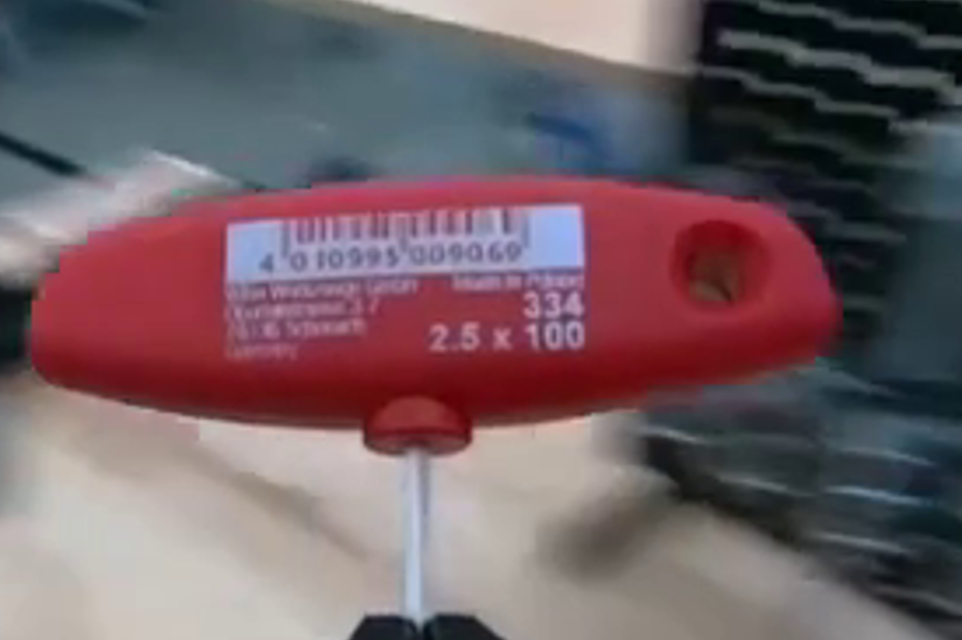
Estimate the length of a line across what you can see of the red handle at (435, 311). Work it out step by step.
Real size ~ 2.6 cm
Endpoints: (435, 183), (435, 449)
Apparent size = 449 - 183 = 266 px
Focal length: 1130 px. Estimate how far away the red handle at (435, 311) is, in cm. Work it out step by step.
Distance from the camera = focal length * real size / apparent size = 1130 * 2.6 / 266 = 11.0 cm
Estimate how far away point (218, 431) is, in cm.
58.6
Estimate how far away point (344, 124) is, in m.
3.016
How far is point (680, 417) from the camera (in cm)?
43.8
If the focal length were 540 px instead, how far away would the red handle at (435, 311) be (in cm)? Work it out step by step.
Distance from the camera = focal length * real size / apparent size = 540 * 2.6 / 266 = 5.3 cm
